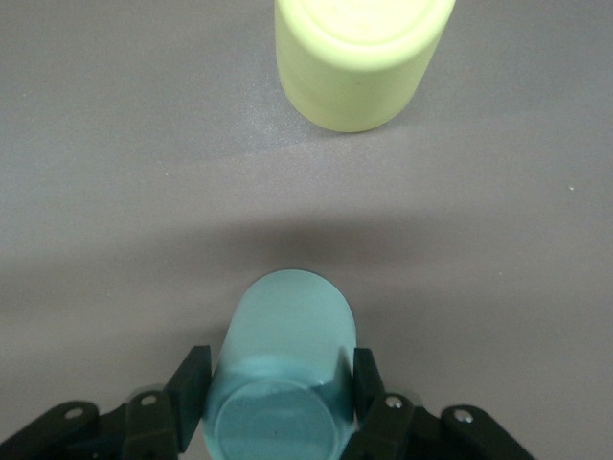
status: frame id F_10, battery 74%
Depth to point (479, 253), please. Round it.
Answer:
Approximately 20 centimetres.
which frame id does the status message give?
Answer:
the frame id is F_10.
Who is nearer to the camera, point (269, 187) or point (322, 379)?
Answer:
Point (322, 379).
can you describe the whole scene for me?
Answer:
two plastic-looking cups are seen from above on a smooth grey surface. the light blue one is between the black gripper fingers at the bottom, and the yellow-green one is near the top, partly cut off by the edge of the photo.
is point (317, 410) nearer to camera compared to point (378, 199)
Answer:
Yes.
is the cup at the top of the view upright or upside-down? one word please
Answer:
upside-down
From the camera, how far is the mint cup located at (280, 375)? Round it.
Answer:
Approximately 12 centimetres.
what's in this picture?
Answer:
a black gripper is holding a light blue cup over a plain grey surface, with a yellow-green cup further ahead.
